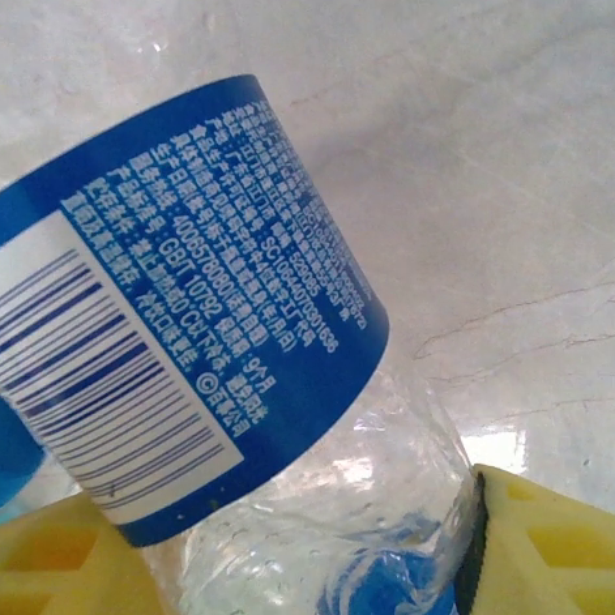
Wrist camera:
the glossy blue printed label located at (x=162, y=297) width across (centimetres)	5.1
